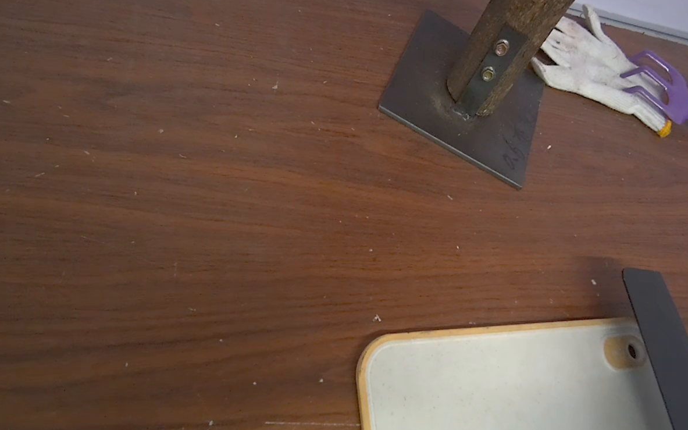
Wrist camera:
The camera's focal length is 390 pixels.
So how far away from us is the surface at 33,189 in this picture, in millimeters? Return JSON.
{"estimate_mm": 248}

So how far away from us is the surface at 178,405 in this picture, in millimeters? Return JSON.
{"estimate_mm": 209}

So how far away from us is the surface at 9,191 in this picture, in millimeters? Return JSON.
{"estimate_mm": 245}

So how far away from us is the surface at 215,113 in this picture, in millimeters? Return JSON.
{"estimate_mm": 300}

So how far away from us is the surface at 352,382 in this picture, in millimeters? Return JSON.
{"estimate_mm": 231}

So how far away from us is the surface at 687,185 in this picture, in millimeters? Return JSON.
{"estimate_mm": 393}

